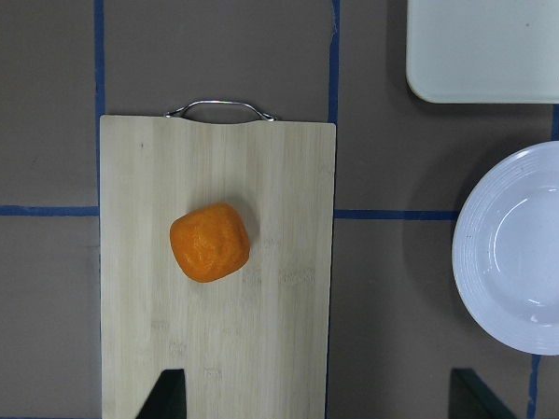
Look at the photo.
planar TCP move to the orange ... left: 7.9 centimeters and up: 2.1 centimeters
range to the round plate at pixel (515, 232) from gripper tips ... 39.3 centimeters
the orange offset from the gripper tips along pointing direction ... 23.1 centimeters
